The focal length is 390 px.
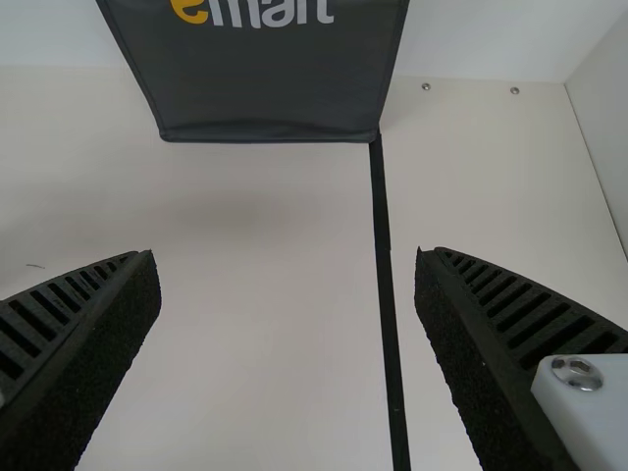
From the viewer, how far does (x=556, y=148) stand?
549 mm

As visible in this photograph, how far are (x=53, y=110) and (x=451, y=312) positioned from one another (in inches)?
25.05

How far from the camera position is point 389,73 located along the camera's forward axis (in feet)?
1.412

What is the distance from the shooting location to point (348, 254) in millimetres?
466

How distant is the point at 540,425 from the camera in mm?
59

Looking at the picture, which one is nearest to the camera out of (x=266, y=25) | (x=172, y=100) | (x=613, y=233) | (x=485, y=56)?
(x=266, y=25)

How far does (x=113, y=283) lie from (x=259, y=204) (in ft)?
1.308

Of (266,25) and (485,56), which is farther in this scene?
(485,56)

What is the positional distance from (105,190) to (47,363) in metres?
0.479

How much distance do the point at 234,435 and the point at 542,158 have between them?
53.1 centimetres

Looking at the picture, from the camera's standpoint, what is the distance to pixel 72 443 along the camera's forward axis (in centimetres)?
7.2

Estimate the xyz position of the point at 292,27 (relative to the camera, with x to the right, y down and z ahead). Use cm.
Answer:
(-2.1, -19.8, 36.6)

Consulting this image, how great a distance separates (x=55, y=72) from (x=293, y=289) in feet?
1.619

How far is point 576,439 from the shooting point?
55 millimetres

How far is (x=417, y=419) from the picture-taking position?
0.392 meters

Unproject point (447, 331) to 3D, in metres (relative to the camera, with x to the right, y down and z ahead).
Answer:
(0.032, 0.023, 0.091)

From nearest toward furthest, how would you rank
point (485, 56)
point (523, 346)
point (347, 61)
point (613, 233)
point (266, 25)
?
point (523, 346) < point (266, 25) < point (347, 61) < point (613, 233) < point (485, 56)

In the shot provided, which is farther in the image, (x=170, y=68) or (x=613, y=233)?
(x=613, y=233)

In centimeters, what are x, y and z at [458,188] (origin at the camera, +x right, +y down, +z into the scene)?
(19.2, -6.2, 51.2)

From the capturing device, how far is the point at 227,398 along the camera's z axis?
0.393m

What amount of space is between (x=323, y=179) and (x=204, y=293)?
8.22 inches

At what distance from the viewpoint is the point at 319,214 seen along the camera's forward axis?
488mm

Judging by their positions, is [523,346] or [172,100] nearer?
[523,346]
